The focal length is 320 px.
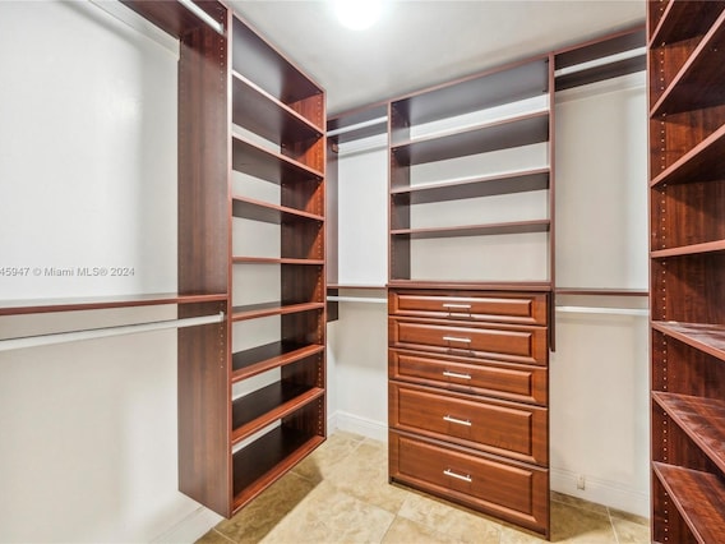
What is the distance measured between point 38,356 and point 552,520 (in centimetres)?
245

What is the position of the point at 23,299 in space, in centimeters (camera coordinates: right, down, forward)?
(-112, 9, 113)

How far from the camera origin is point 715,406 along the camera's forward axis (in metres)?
1.04

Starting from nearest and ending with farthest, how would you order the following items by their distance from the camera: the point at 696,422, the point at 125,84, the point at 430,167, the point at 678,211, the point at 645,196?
the point at 696,422 < the point at 678,211 < the point at 125,84 < the point at 645,196 < the point at 430,167

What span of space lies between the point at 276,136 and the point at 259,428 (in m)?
1.65

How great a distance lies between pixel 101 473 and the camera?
52.4 inches

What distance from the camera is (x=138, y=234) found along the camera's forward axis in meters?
1.43

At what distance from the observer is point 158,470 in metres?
1.52

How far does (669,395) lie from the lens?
3.74 feet

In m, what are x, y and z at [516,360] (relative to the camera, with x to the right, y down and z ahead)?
(0.80, 0.46, 1.60)

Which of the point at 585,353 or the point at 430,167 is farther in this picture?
the point at 430,167

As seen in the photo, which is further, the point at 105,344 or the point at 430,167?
the point at 430,167

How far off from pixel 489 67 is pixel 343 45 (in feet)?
2.86

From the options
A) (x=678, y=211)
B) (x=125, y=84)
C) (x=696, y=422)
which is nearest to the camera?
(x=696, y=422)

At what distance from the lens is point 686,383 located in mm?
1135

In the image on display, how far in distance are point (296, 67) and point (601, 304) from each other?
2151 mm

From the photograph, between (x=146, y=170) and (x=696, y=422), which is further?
(x=146, y=170)

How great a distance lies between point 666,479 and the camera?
1.07 meters

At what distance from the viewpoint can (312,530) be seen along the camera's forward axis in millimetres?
1671

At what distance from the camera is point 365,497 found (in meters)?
1.89

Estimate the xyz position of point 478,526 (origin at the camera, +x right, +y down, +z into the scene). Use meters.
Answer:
(0.61, 1.34, 1.64)

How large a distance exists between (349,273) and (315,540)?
168 centimetres

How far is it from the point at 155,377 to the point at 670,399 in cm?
211
